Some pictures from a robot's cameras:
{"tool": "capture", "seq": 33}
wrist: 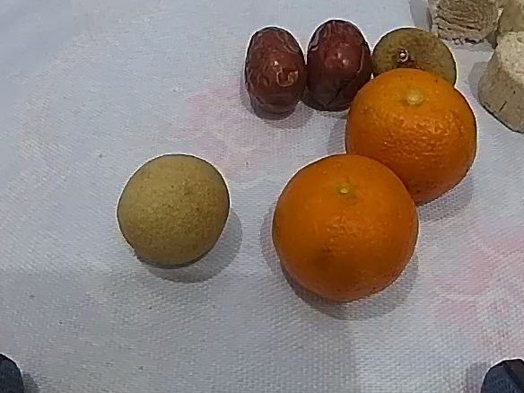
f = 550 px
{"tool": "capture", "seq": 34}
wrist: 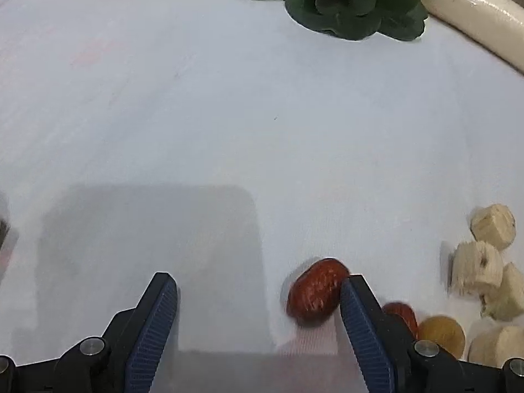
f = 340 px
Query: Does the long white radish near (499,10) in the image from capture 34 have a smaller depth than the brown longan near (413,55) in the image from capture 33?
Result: no
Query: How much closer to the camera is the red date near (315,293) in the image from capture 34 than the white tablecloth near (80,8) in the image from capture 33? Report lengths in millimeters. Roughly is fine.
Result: 66 millimetres
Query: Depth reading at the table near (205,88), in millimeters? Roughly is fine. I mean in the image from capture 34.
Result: about 180 millimetres
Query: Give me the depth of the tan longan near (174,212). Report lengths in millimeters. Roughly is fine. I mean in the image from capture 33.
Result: about 115 millimetres
